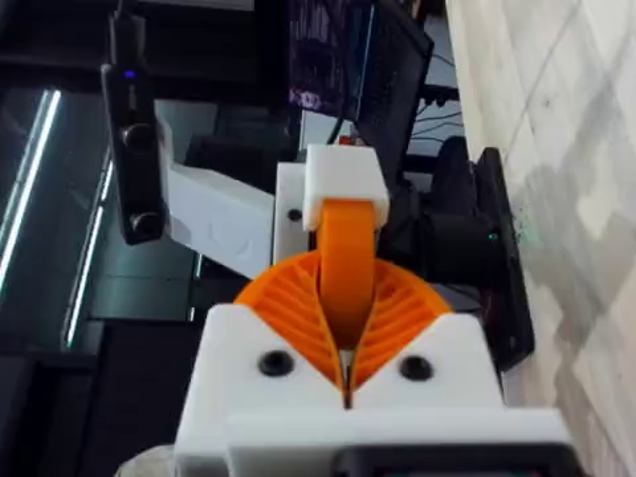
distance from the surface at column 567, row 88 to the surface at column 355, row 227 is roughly 0.27 m
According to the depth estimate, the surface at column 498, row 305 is 0.40 m from the camera.
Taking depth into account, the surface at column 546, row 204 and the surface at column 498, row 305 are 0.10 m apart.
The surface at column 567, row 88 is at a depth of 0.33 m.
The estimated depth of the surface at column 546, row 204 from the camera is 0.35 m.
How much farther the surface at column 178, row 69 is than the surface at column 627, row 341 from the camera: 2.76 m.
